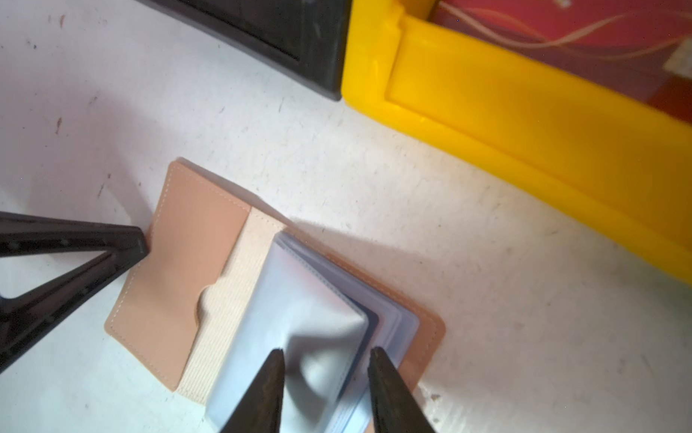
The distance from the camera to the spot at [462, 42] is 0.07 m.
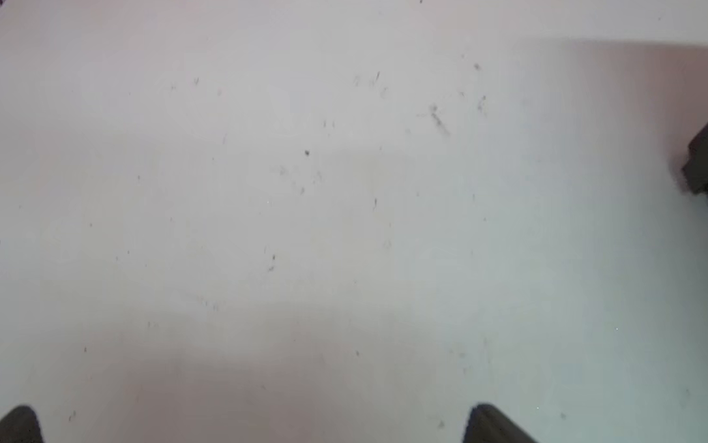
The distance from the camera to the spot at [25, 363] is 0.15 m.
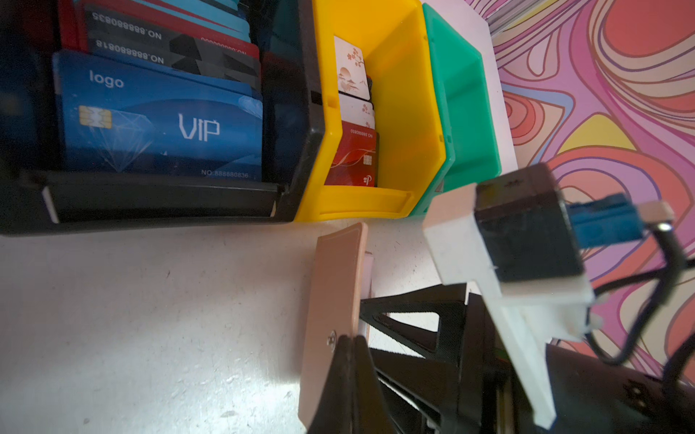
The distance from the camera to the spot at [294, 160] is 0.14 m.
